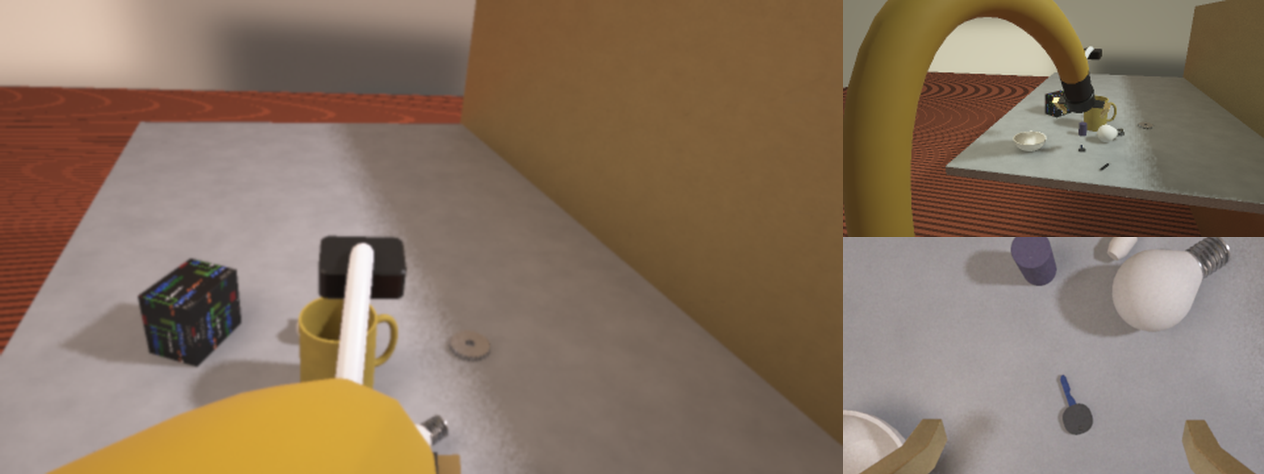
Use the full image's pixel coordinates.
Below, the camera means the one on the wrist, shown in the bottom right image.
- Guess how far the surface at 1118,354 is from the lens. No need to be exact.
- 11 inches
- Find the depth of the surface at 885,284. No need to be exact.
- 12 inches
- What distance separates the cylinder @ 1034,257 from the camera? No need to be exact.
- 10 inches
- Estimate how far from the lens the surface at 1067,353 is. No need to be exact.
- 11 inches
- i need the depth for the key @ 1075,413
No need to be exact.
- 11 inches
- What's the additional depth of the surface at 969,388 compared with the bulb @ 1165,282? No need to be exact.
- 3 inches
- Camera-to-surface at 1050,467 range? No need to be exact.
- 11 inches
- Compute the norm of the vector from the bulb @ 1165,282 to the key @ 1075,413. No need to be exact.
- 5 inches
